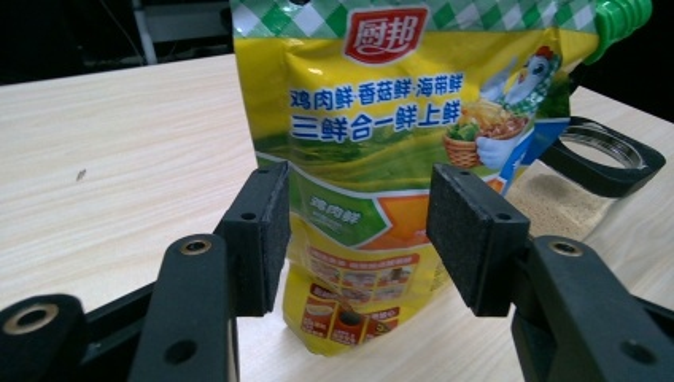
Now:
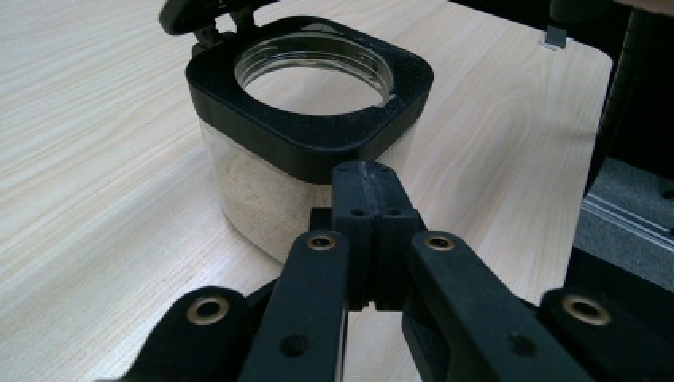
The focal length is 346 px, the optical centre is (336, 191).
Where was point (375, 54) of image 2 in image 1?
[628, 145]
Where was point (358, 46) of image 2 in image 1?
[616, 139]
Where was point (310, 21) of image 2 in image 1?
[587, 120]
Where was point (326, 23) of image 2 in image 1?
[595, 123]
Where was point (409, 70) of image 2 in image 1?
[651, 155]
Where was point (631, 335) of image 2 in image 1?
on the gripper
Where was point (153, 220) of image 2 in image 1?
hidden
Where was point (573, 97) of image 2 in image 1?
out of view
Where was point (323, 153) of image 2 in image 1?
[616, 182]
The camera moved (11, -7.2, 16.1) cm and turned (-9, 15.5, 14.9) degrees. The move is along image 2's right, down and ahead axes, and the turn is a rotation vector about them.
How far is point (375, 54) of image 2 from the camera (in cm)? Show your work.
Match in image 1: (628, 145)
Lens distortion: small
With the camera's turn undone = (628, 145) rotated by (9, -15.5, -14.9) degrees = (480, 45)
Disparity in x = 480 - 375 = 105 px
Pixels from centre = 480 - 336 = 144 px
Depth = (focal length * move right - pixels from centre * move ahead) / disparity = (346 * 11 - 144 * 16.1) / 105 = (3806 - 2318.4) / 105 = 1487.6 / 105 = 14.2 cm
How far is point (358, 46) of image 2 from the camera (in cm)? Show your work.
Match in image 1: (616, 139)
Lens distortion: small
With the camera's turn undone = (616, 139) rotated by (9, -15.5, -14.9) degrees = (470, 42)
Disparity in x = 470 - 358 = 112 px
Pixels from centre = 470 - 336 = 134 px
Depth = (focal length * move right - pixels from centre * move ahead) / disparity = (346 * 11 - 134 * 16.1) / 112 = (3806 - 2157.4) / 112 = 1648.6 / 112 = 14.7 cm
